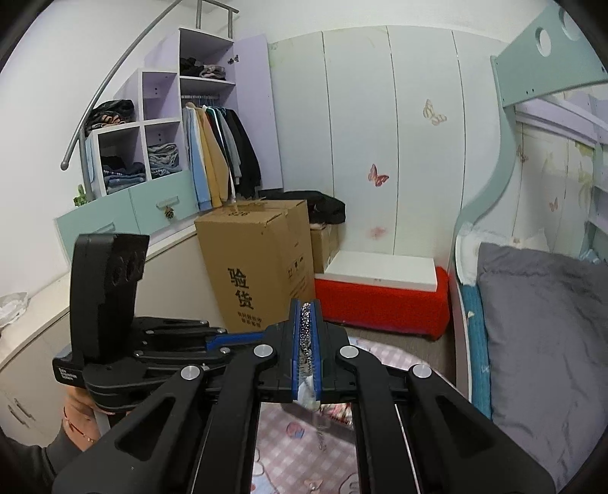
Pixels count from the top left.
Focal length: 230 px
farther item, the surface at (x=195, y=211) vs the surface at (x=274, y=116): the surface at (x=274, y=116)
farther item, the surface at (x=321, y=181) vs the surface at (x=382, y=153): the surface at (x=321, y=181)
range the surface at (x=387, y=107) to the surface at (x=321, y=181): 60.8 cm
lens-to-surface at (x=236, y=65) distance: 116.8 cm
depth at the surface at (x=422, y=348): 111.5 cm
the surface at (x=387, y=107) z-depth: 106.5 cm
